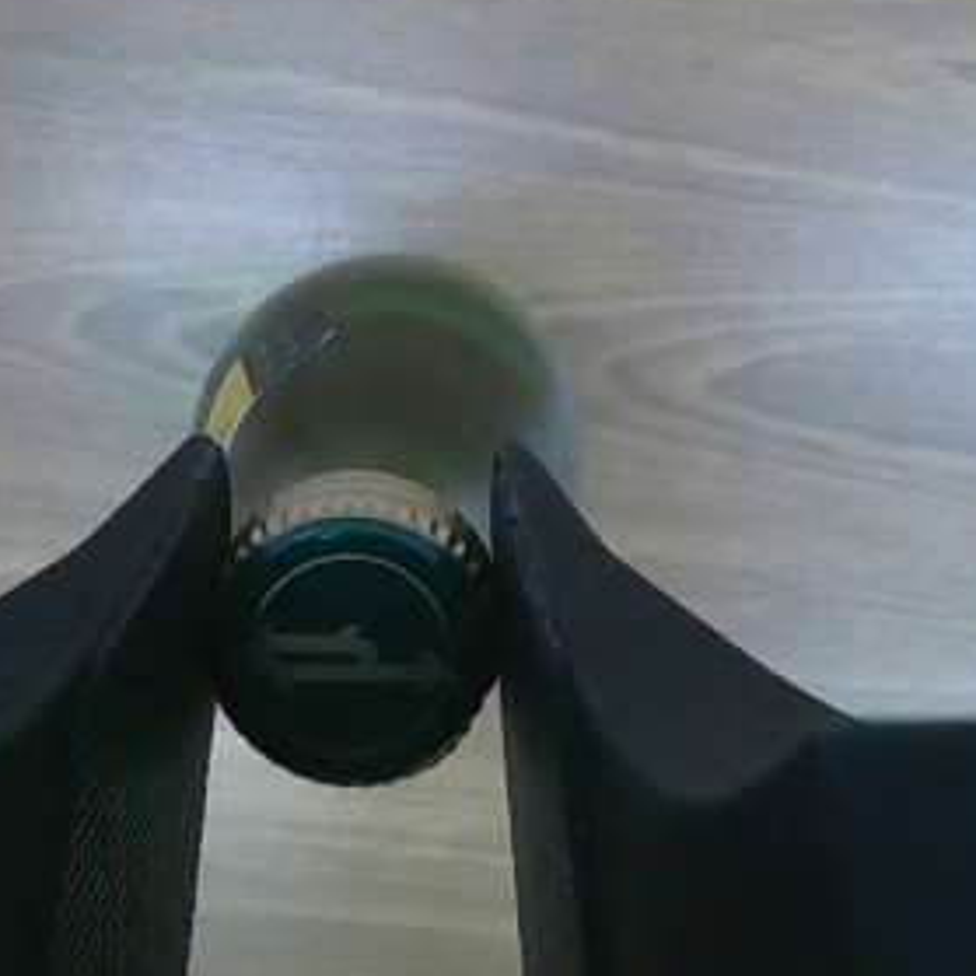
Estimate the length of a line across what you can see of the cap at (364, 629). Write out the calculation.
Physical span ≈ 1.9 cm
Edges: (215, 629), (494, 629)
Span in pixels = 494 - 215 = 279 px
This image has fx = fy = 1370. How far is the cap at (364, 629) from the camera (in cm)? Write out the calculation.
Depth = focal length * physical span / span in pixels = 1370 * 1.9 / 279 = 9.3 cm
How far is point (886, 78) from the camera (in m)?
0.306
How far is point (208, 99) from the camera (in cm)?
30.9
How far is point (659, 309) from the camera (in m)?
0.309
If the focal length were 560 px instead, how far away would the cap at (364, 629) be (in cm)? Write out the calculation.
Depth = focal length * physical span / span in pixels = 560 * 1.9 / 279 = 3.8 cm
